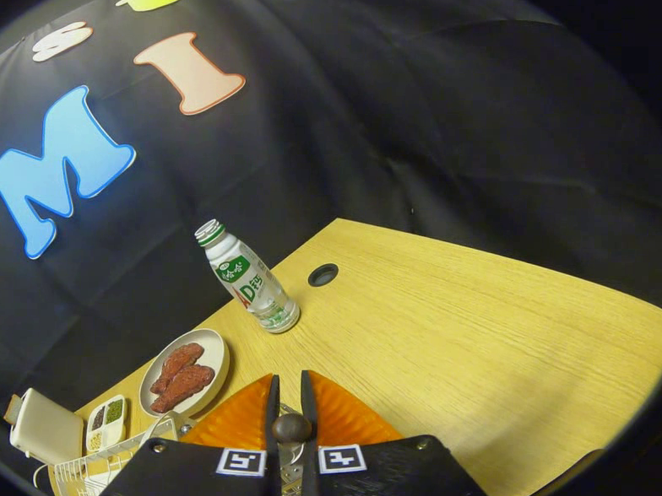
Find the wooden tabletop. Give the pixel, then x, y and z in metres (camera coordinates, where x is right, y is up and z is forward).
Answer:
(486, 348), at (0.138, -0.094, 0.196)

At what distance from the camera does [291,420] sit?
0.266 feet

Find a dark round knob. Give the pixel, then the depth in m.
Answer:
[292, 428], 0.078 m

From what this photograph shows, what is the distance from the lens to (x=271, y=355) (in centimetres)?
32.4

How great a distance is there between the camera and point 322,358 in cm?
28.0

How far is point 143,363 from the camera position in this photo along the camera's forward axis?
0.46 metres

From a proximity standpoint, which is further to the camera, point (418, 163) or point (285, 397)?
point (418, 163)

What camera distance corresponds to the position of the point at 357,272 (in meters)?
0.39

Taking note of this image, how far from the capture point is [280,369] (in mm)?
294

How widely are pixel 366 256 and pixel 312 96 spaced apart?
1.529ft

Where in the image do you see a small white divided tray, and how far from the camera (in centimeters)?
[106, 424], 26.8 centimeters

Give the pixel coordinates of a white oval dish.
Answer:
(214, 356)

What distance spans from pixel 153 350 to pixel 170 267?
22.3 cm

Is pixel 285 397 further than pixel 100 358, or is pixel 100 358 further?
pixel 100 358

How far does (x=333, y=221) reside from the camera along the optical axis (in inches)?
22.93

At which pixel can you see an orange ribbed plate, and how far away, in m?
[242, 420], 0.084 m

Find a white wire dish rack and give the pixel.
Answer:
[99, 470]

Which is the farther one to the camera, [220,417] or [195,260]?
[195,260]

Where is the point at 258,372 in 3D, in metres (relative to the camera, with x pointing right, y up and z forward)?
(-0.086, -0.178, 0.304)

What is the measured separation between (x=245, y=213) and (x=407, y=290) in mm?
375

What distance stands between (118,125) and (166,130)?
0.11m

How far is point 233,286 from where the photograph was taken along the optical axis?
0.31m

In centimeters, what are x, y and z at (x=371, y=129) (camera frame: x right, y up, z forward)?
(10.8, 33.2, 61.7)
